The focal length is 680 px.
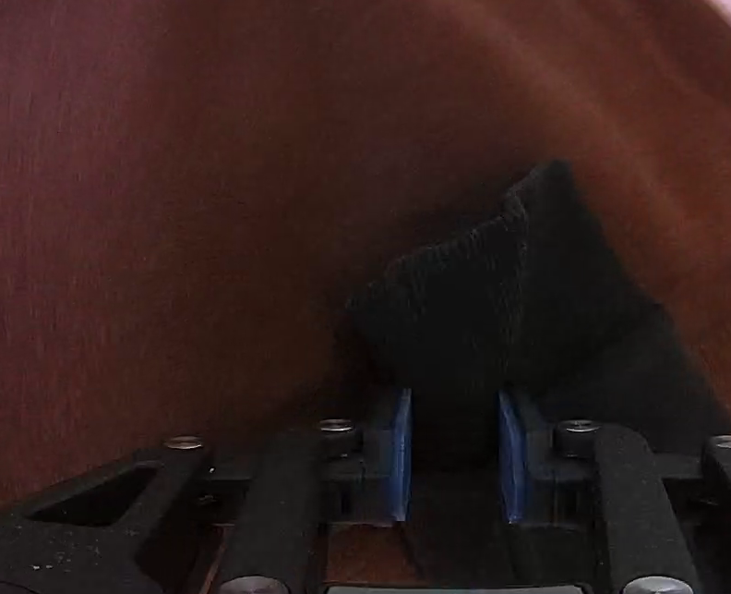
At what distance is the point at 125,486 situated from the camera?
8.7 centimetres

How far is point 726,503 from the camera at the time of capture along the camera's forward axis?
0.074 m

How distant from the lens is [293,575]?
0.065 meters

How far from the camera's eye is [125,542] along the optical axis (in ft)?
0.232

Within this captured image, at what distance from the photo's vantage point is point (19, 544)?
0.068 meters
